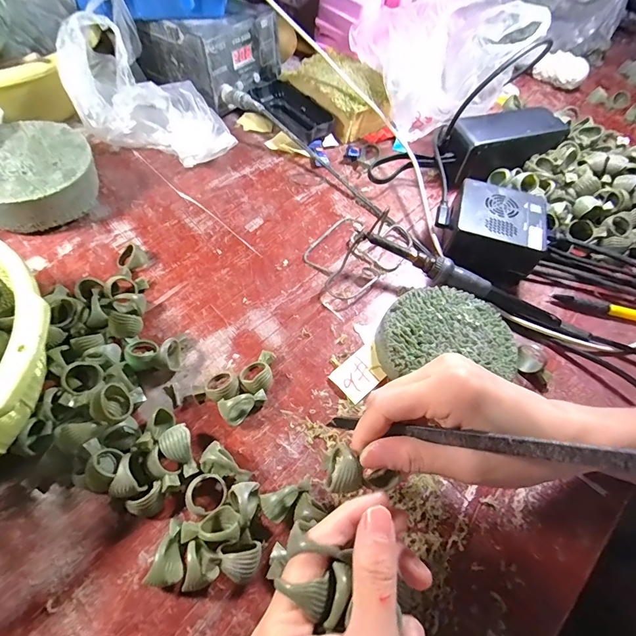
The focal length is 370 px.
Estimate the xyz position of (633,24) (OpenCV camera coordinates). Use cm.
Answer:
(54.1, -50.3, 63.9)

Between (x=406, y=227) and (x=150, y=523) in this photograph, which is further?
(x=406, y=227)

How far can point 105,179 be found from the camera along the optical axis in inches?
15.31

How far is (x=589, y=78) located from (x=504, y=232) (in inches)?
18.28

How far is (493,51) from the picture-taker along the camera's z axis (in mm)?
351

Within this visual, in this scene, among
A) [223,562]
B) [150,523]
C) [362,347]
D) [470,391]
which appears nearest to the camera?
[470,391]

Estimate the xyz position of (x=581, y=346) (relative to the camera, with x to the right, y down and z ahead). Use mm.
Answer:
(220, 24, 312)

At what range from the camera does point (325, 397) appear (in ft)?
0.915

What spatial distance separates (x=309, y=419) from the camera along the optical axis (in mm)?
268

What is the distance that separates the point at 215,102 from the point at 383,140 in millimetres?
201

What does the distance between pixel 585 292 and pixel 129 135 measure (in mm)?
483

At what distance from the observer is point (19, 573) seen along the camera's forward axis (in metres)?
0.210

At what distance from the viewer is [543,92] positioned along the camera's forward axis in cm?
55.1

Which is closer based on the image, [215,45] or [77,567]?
[77,567]

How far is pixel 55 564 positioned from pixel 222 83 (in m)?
0.458

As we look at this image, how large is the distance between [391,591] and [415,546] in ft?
0.299

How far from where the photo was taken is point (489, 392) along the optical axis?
175 millimetres

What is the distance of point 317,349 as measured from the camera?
0.986 feet

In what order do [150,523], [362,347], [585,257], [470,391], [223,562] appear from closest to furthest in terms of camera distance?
1. [470,391]
2. [223,562]
3. [150,523]
4. [362,347]
5. [585,257]

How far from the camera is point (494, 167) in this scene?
41.6cm

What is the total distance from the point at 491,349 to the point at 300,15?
0.580m

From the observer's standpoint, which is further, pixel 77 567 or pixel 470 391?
pixel 77 567

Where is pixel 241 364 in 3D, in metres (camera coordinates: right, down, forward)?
(-0.059, 0.036, 0.288)
